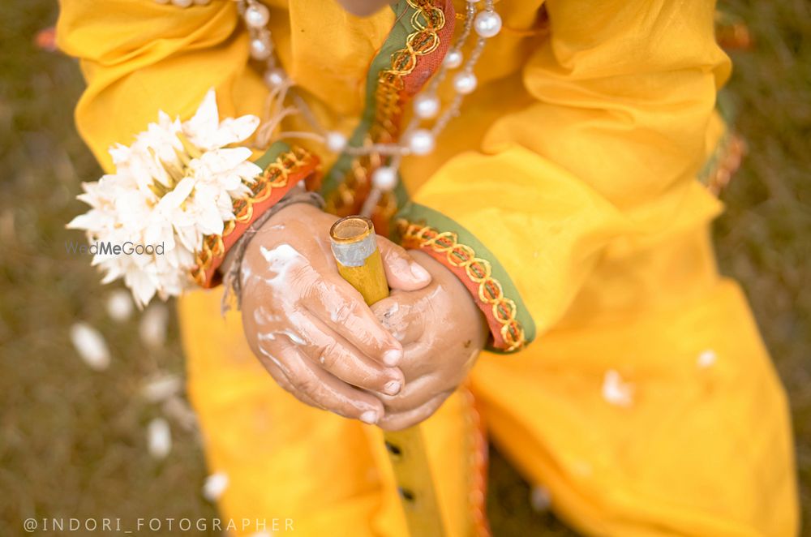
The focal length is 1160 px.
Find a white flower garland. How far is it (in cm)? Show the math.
Position in the image: (168, 198)
Edge pixels: (105, 282), (246, 115)
Span in pixels = sqrt((246 - 105)^2 + (282 - 115)^2) = 219 px
Physical span: about 9.0 cm
Depth = focal length * physical span / span in pixels = 1160 * 9.0 / 219 = 47.7 cm
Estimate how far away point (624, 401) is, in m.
0.63
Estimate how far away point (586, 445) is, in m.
0.63
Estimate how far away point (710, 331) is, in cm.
62.2
